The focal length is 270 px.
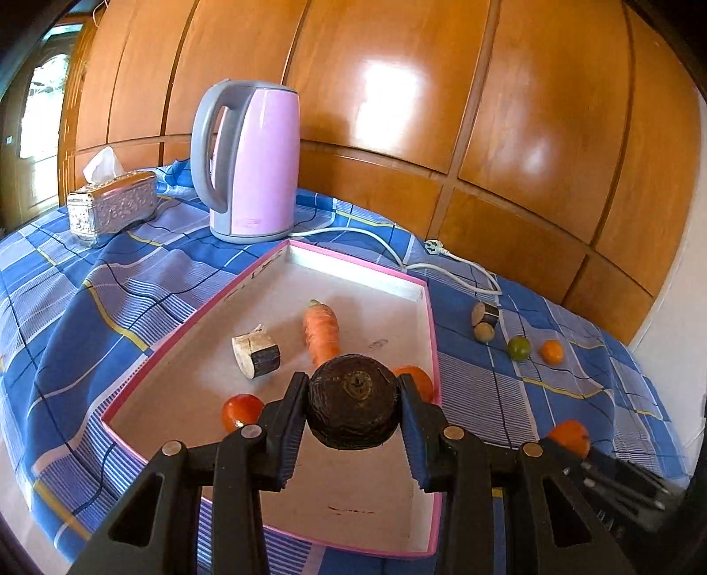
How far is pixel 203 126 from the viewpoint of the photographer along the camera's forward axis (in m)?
0.23

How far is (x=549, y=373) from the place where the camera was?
0.942 ft

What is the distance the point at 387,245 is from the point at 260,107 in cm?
31.6

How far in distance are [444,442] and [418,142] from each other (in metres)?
0.52

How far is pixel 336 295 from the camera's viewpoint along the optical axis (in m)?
0.30

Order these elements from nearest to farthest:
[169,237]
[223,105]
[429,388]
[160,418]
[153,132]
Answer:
[160,418] → [429,388] → [223,105] → [169,237] → [153,132]

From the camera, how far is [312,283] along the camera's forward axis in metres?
0.31

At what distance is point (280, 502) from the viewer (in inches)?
4.63

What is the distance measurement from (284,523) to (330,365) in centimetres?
9.3

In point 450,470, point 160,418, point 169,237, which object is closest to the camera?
point 450,470

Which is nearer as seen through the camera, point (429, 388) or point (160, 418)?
point (160, 418)

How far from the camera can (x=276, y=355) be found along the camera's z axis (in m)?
0.18

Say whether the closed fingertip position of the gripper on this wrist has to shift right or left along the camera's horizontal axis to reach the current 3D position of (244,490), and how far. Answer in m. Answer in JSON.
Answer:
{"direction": "left", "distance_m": 0.026}

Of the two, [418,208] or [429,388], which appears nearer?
[429,388]

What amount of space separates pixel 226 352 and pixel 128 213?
379 mm

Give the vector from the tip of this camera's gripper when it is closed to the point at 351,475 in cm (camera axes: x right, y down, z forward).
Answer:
(0.0, 6.6, 1.1)

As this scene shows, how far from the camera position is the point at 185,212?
1.419 feet

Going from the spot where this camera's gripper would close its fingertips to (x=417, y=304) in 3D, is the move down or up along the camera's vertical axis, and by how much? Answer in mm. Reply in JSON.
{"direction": "up", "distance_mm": 39}

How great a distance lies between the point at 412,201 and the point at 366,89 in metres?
0.26

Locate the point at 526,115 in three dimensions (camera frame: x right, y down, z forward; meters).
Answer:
(0.346, -0.378, 0.346)

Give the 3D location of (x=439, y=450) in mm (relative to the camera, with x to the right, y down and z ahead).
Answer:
(27, 44, 73)

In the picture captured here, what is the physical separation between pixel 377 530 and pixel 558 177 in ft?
2.09

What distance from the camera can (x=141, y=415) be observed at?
12.3 cm

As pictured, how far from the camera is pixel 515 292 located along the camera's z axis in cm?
46.4

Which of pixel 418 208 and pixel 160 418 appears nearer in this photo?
pixel 160 418

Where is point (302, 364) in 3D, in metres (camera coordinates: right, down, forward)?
(-0.039, 0.045, 0.210)

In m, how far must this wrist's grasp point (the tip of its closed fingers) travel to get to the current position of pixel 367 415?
0.03
